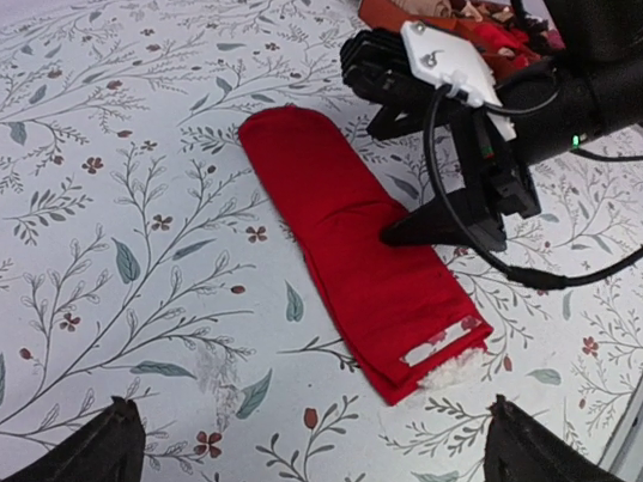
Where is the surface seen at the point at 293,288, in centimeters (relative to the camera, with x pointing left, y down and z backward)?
(1.6, 2.9, -24.3)

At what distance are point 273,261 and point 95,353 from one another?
0.394 feet

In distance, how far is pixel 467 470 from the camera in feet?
0.641

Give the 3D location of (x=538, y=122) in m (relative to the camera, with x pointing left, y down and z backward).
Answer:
(-0.116, -0.062, -0.191)

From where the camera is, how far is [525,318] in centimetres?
26.3

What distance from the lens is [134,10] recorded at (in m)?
0.412

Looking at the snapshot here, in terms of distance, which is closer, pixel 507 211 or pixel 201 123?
pixel 507 211

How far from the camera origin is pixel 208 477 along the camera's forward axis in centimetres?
17.2

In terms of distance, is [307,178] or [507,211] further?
[307,178]

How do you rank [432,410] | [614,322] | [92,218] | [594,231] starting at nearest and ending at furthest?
[432,410]
[92,218]
[614,322]
[594,231]

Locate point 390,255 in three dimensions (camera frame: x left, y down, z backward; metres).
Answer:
(-0.045, 0.009, -0.261)

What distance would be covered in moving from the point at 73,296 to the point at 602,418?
359mm

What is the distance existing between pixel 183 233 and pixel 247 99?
5.96 inches

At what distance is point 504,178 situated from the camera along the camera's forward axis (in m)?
0.190

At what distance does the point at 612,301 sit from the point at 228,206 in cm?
32.5

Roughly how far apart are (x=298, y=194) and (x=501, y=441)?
0.708 ft

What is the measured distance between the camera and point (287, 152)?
0.974 ft

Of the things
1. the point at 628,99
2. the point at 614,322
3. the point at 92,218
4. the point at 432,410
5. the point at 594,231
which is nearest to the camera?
the point at 628,99

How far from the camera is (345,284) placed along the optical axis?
246 millimetres

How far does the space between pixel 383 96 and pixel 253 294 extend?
0.435 ft

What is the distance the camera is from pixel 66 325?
7.75 inches

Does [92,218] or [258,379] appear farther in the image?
[92,218]

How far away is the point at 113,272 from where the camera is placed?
22.3 cm
